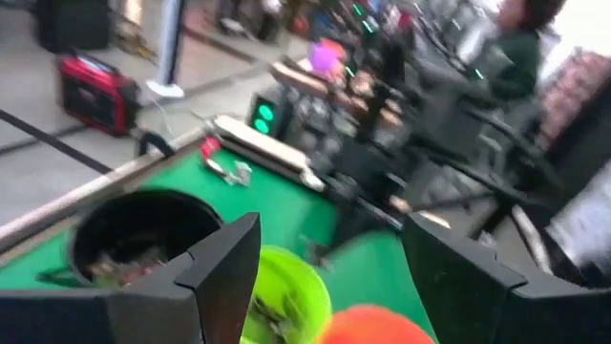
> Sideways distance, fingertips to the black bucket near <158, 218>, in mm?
230 to the left
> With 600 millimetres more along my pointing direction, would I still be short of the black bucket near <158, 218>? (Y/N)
N
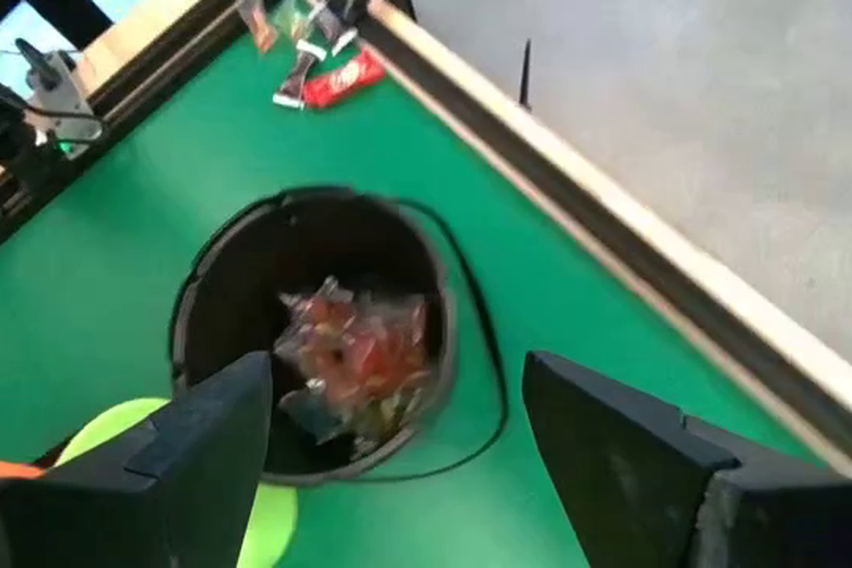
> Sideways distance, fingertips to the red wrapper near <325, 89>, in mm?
42 to the left
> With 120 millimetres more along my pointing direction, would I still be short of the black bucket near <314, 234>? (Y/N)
Y
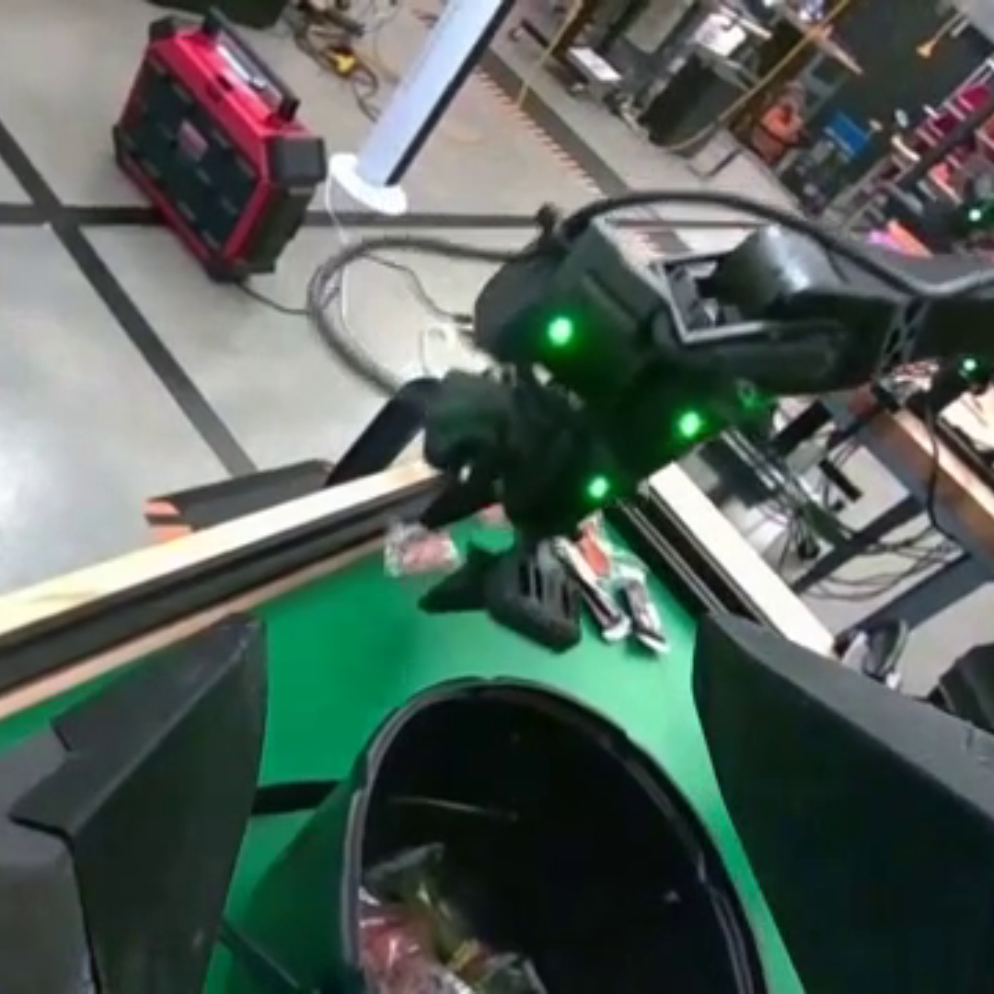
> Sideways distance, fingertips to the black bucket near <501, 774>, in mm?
27 to the right
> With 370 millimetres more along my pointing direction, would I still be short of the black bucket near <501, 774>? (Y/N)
N
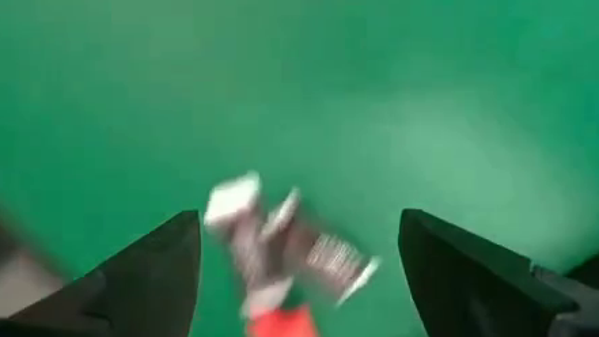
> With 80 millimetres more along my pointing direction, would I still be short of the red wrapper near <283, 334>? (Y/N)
Y
